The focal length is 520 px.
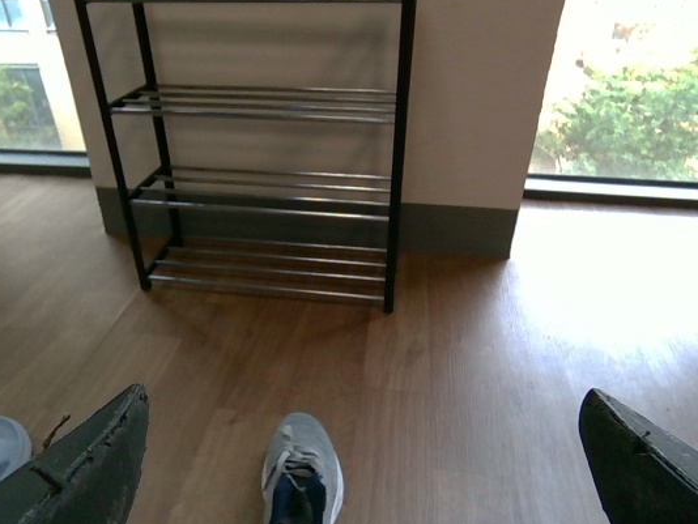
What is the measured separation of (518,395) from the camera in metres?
0.826

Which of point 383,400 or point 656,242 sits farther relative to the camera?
point 656,242

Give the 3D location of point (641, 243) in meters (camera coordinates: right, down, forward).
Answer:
(0.695, -0.042, 1.274)

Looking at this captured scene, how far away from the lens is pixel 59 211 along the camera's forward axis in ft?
4.402

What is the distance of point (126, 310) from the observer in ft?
3.215

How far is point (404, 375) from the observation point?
0.856m

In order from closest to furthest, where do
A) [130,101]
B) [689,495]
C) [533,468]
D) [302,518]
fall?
[689,495], [302,518], [533,468], [130,101]

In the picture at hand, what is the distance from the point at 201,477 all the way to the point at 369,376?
304mm

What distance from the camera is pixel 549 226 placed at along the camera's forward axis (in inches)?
52.86

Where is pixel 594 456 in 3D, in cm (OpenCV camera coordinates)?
(4.5, 3.6, 9.5)

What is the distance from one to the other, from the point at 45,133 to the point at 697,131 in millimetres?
1946

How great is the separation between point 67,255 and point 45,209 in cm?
28.7

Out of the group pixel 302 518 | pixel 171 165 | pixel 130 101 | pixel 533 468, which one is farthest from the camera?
pixel 171 165

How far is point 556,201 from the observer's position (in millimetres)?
1470

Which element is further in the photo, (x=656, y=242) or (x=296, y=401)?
(x=656, y=242)

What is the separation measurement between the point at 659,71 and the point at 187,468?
1.467 metres

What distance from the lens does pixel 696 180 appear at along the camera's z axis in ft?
4.999

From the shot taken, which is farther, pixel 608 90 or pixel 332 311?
pixel 608 90

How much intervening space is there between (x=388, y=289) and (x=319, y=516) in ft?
1.718

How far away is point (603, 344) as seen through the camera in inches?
37.15

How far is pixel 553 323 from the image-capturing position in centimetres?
99.2

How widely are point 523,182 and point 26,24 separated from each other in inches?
58.22

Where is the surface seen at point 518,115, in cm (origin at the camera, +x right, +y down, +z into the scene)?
(32.8, -28.4, 104.2)
